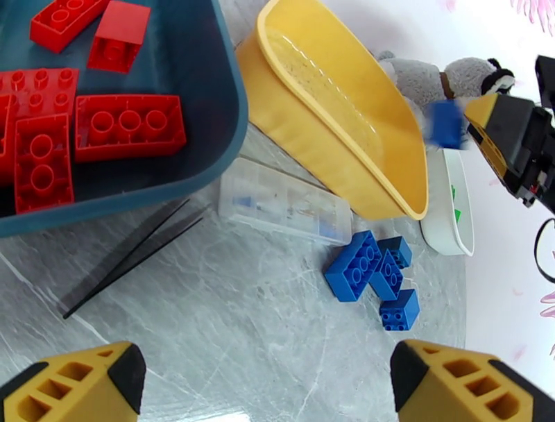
Which vertical edge of the picture, right or left, is nearest to the yellow rounded plastic tub at <367, 167>?
Answer:
right
Suppose the white plastic tub at <451, 238> and a cup placed at the exact middle of the image trade positions. Which way does the cup travel, left or right?
Answer:
right
